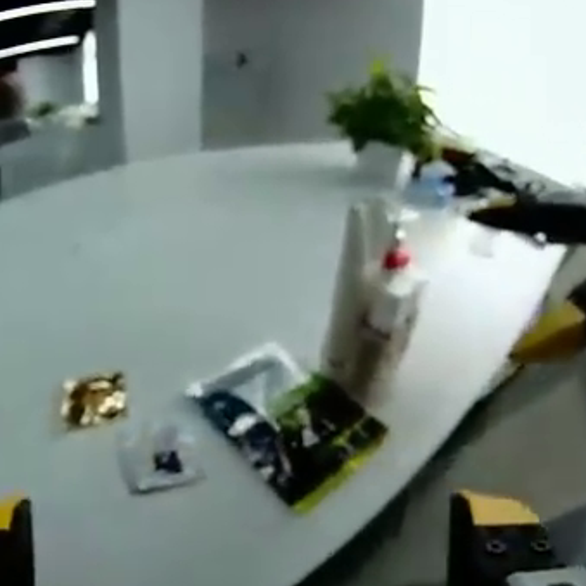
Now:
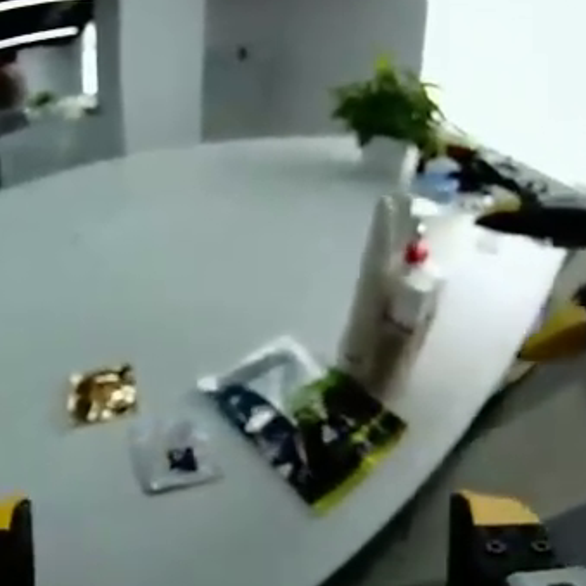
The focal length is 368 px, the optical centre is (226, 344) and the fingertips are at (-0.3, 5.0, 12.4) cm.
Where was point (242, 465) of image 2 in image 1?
[225, 468]
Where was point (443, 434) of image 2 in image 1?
[428, 436]
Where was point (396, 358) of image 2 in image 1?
[377, 363]
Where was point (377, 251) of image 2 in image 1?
[353, 259]
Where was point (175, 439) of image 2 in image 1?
[161, 443]
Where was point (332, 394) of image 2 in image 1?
[315, 399]
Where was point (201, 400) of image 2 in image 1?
[187, 405]
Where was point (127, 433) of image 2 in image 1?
[115, 437]
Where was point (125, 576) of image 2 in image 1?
[112, 572]
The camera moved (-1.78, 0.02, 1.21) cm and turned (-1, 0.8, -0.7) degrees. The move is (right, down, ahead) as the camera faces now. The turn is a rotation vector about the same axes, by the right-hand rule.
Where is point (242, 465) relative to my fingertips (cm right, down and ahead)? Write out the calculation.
Same point in image 1: (225, 468)
Lens distortion: small
Corrected for the turn = (225, 468) rotated by (1, -0.8, 0.7) degrees = (218, 461)
Shift in x = 218 - 242 = -24 px
Pixels from centre = 218 - 226 = -8 px
Depth = (focal length · move right - pixels from centre · move ahead) / shift = (368 · (-1.78) - (-8) · 1.21) / (-24) = (-655.04 - (-9.68)) / (-24) = -645.36 / (-24) = 26.9 cm
Right of the camera ≈ 1.2 cm
Down from the camera ≈ 9.2 cm
From the fingertips = (right, down, depth) - fingertips = (1.2, 9.2, 26.9) - (-0.3, 5.0, 12.4) = (1.5, 4.2, 14.5) cm
Would the fingertips close on that exact spot? no
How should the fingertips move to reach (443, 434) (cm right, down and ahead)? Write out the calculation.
Same point in image 1: (428, 436)
Lens distortion: too large to triangulate
Depth ≈ 28.4 cm
Right of the camera ≈ 19.6 cm
Down from the camera ≈ 8.2 cm
From the fingertips = (right, down, depth) - fingertips = (19.6, 8.2, 28.4) - (-0.3, 5.0, 12.4) = (19.9, 3.2, 16.0) cm
Would the fingertips close on that exact spot? no
